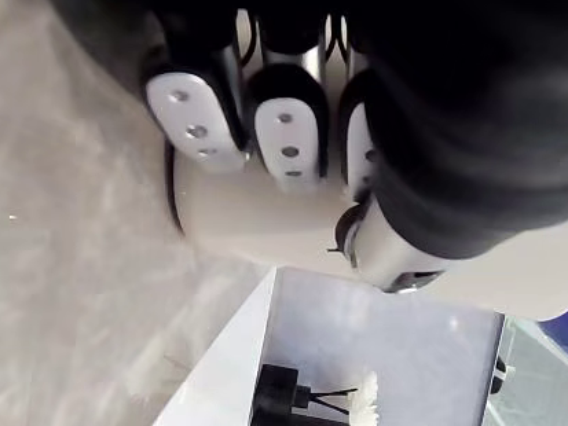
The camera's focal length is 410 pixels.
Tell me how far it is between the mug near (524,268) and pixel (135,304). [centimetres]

Approximately 12.1cm.

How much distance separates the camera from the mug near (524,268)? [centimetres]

Approximately 12.4cm.

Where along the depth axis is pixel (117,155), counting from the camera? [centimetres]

Approximately 10.4cm.

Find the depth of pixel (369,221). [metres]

Approximately 0.092m.

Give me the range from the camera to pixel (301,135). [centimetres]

Approximately 9.2cm.

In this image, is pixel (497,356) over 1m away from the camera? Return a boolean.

False

